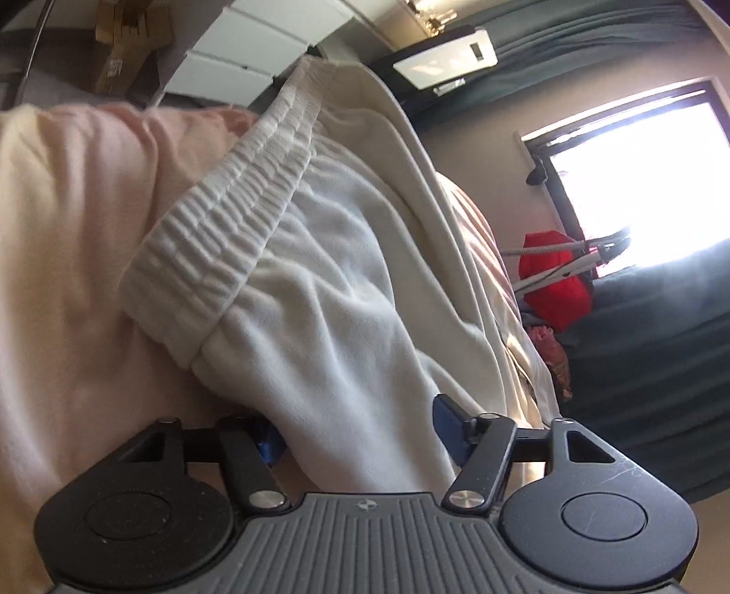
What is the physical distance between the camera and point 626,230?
0.885 metres

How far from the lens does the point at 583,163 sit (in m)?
1.389

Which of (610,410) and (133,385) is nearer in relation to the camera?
(133,385)

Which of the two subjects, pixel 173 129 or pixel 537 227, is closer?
pixel 173 129

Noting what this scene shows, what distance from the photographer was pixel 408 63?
36.54 inches

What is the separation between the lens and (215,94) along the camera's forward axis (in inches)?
33.44

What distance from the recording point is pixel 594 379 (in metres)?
1.414

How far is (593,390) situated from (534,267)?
30.97 inches

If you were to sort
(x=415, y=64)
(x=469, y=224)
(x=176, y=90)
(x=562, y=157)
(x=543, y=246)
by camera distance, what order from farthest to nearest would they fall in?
(x=562, y=157)
(x=543, y=246)
(x=415, y=64)
(x=176, y=90)
(x=469, y=224)

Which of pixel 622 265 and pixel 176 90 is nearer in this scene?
pixel 176 90

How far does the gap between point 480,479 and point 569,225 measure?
1.733 m

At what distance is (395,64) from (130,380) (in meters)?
1.217

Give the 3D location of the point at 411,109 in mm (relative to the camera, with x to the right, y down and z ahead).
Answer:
(226, -1072, 1517)

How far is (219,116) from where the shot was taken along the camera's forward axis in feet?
0.645

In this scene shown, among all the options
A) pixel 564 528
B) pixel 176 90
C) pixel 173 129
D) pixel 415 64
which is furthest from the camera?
pixel 415 64

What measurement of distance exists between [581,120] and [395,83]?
97.4 centimetres

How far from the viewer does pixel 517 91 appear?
1329 millimetres

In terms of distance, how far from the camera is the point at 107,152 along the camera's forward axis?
110 mm

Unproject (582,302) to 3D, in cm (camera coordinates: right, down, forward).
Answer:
(86.1, -5.6, 116.5)

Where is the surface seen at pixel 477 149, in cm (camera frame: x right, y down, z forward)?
(56.0, -85.0, 151.0)

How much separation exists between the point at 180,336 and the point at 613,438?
6.570ft

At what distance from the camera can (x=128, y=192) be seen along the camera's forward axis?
0.117 meters

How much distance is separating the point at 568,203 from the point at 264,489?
179.2cm
